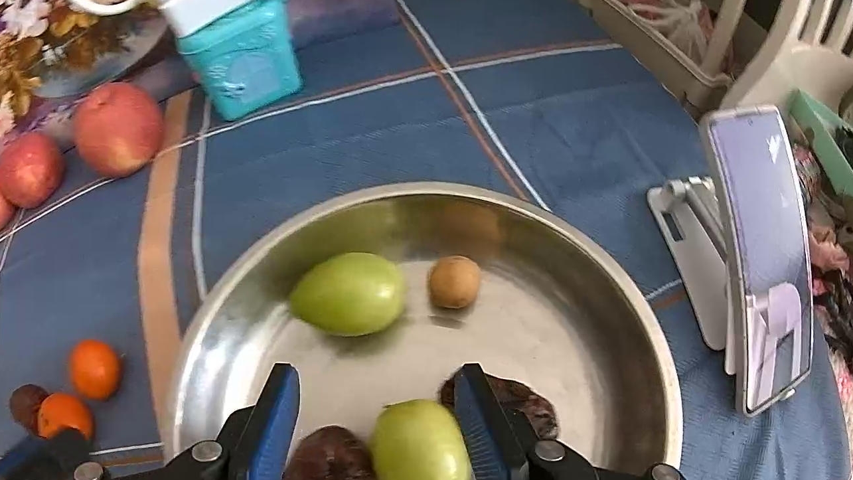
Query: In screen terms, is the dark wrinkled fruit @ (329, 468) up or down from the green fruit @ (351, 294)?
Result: down
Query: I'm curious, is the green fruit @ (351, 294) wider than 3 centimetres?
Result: yes
